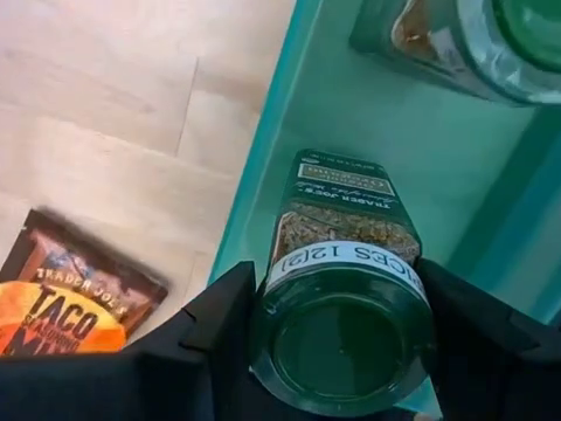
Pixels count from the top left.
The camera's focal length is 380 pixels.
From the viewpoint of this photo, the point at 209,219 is 19.7 cm away.
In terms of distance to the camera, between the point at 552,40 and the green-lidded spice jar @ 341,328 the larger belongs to the green-lidded spice jar @ 341,328.
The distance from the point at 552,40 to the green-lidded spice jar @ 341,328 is 6.7 cm.
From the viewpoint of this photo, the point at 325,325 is 8.3 cm away.
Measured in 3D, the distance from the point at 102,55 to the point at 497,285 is 20.5 cm.
